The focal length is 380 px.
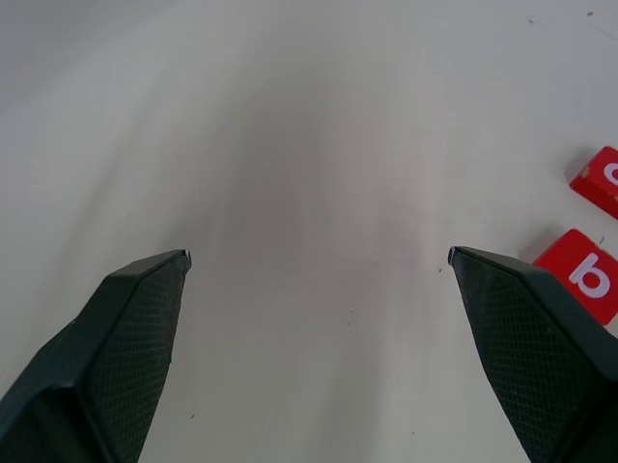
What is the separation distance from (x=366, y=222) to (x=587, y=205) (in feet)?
0.339

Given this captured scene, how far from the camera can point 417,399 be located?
0.133 meters

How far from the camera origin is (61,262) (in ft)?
0.506

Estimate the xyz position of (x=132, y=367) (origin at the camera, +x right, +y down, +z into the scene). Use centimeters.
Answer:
(-3.0, 2.4, 6.7)

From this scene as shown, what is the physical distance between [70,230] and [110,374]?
12.5 cm

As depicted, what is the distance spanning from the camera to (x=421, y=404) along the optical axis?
0.133 metres

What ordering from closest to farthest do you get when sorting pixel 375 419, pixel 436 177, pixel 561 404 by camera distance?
1. pixel 561 404
2. pixel 375 419
3. pixel 436 177

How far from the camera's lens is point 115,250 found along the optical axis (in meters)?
0.158

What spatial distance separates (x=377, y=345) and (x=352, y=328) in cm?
1.1

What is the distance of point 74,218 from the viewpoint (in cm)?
16.5

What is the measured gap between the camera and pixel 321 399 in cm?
13.3

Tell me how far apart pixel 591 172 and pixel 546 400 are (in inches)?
5.97

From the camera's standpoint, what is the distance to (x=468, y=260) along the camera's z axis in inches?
3.72

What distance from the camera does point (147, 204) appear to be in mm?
168

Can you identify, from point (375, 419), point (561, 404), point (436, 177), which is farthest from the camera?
point (436, 177)

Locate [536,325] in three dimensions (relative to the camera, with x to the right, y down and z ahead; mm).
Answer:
(41, 16, 67)

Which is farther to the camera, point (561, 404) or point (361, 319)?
point (361, 319)

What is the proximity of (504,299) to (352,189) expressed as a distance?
0.348 ft

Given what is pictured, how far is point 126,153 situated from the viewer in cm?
17.9

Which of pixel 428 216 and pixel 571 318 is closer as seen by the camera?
pixel 571 318

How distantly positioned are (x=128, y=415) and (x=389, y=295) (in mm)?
108

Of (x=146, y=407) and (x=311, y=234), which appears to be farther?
(x=311, y=234)

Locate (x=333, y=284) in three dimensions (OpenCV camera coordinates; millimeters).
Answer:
(12, 21, 154)
